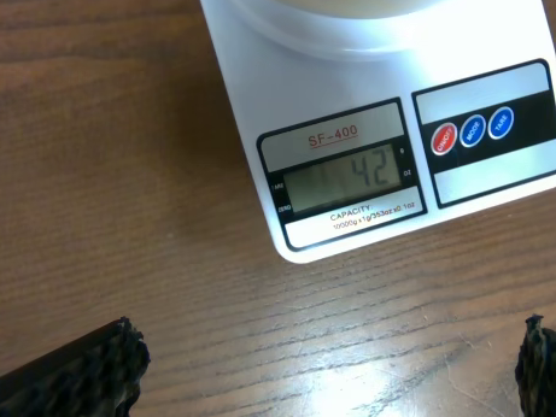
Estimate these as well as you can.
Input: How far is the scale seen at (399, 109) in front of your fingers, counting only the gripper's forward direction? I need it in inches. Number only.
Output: 4.3
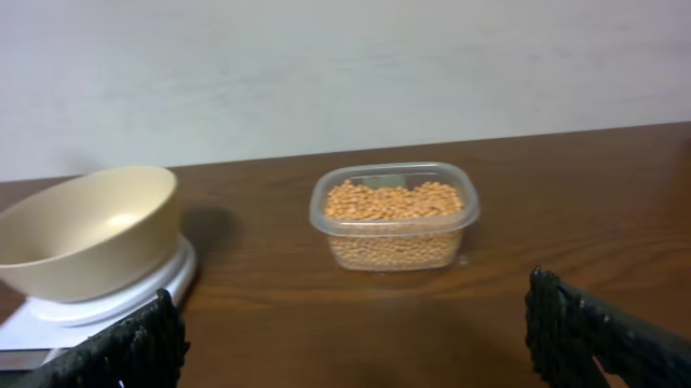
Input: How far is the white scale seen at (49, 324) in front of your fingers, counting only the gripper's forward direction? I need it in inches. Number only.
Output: 6.3
